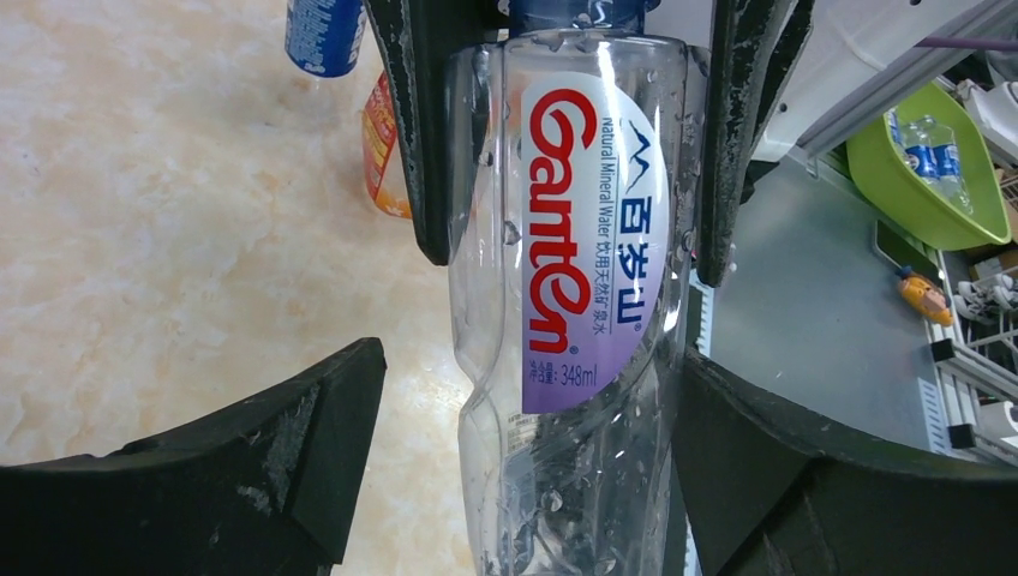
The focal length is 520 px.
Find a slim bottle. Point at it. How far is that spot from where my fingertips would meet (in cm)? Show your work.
Where the fingertips would meet: at (517, 355), depth: about 14.9 cm
Slim bottle: at (574, 129), depth: about 8.9 cm
Ahead = object depth - fingertip depth = 8.9 - 14.9 = -6.0 cm
Right of the fingertips: about 1.0 cm
Down from the fingertips: about -4.7 cm
Total distance = sqrt(ahead^2 + right^2 + down^2) = sqrt((-6.0)^2 + 1.0^2 + (-4.7)^2) = 7.7 cm
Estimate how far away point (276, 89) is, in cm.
45.4
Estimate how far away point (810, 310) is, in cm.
64.4
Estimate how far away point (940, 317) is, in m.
0.732
